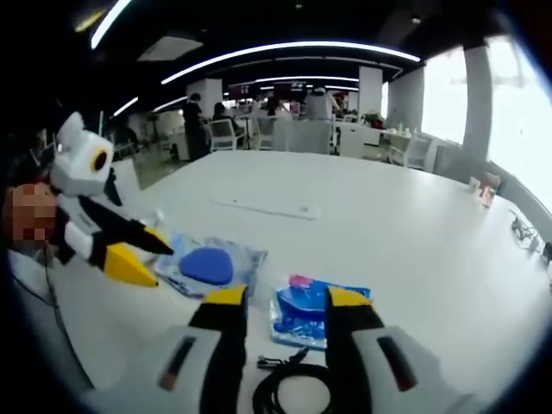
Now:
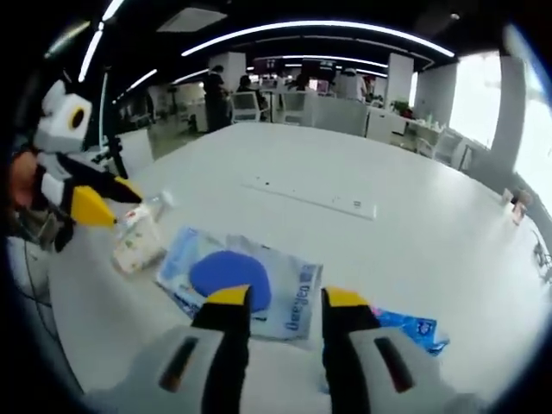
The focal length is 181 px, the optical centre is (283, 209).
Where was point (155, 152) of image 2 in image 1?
[141, 179]
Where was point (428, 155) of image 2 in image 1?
[399, 162]
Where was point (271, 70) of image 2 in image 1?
[246, 95]
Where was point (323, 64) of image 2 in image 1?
[293, 86]
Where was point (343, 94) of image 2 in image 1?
[313, 115]
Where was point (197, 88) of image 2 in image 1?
[177, 115]
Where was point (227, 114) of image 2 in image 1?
[206, 141]
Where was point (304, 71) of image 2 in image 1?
[276, 94]
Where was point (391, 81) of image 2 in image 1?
[361, 94]
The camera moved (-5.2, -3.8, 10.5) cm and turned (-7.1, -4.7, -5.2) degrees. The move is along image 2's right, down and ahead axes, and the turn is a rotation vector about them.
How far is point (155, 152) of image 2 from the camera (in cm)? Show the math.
Same point in image 1: (141, 179)
Lens distortion: too large to triangulate
Depth by eye ≈ 291.2 cm
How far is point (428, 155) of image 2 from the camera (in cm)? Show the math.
Same point in image 1: (399, 162)
Lens distortion: too large to triangulate
Depth by eye ≈ 174.4 cm
